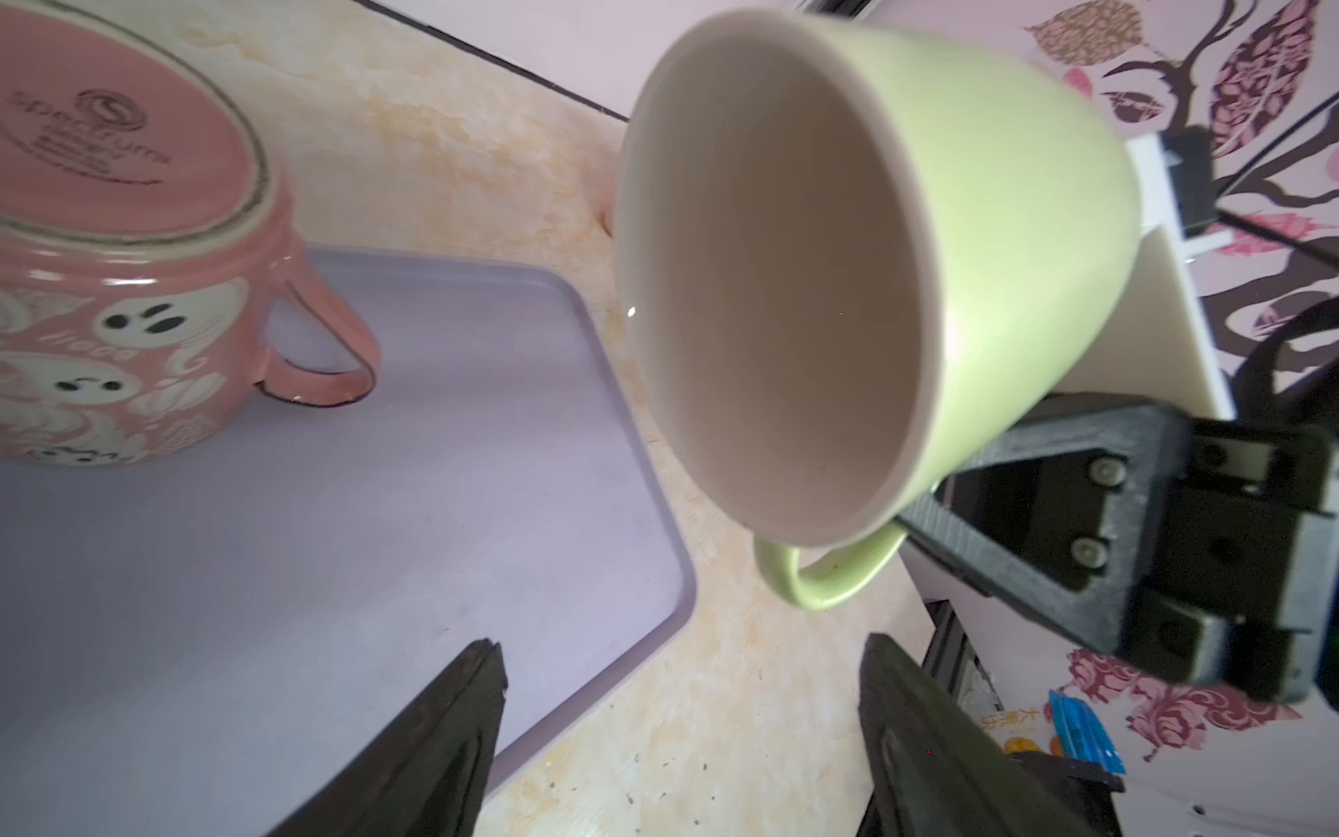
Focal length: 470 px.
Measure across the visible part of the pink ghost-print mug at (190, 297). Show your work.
Actual span ≈ 12.8 cm
Edges: (190, 65), (190, 445)
Apparent span = 445 - 65 = 380 px
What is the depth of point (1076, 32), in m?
0.52
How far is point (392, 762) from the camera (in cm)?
6.6
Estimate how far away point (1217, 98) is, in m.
0.46
